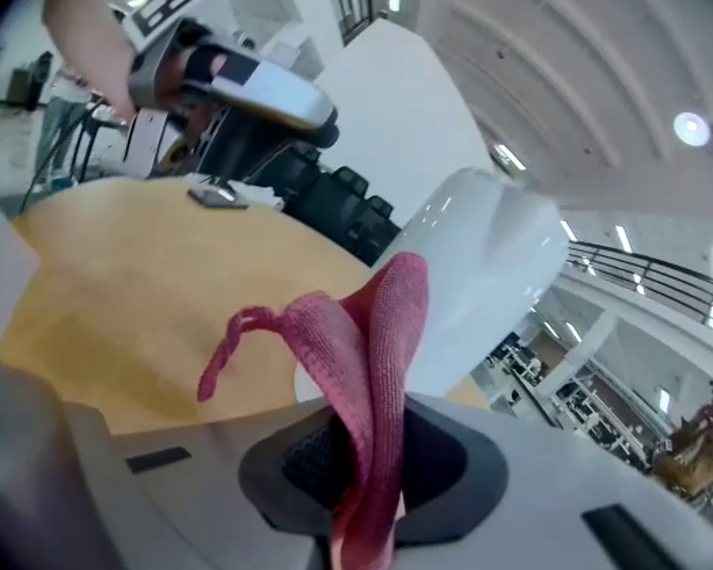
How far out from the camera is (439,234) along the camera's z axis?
12.8cm

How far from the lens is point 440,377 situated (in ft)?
0.46

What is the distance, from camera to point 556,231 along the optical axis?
0.10 metres

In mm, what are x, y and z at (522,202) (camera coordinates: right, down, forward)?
(100, -52, 99)

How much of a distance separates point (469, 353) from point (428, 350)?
0.123ft

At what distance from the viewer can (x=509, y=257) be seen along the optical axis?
11.0 centimetres

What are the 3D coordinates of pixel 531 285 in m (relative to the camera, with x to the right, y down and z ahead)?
(0.123, 0.000, 0.116)

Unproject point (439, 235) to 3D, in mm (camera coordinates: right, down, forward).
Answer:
(54, -33, 127)

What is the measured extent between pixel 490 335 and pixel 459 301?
0.149 feet

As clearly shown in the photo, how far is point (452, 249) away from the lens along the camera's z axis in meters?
0.12

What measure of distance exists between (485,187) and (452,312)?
89mm

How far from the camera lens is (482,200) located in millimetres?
116

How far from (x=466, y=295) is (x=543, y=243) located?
0.06 m

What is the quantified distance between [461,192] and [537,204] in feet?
0.17

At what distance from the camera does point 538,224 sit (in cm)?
9.7

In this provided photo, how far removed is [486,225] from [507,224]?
13 millimetres

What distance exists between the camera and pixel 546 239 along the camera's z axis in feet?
0.33

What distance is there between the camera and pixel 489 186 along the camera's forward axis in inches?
4.51
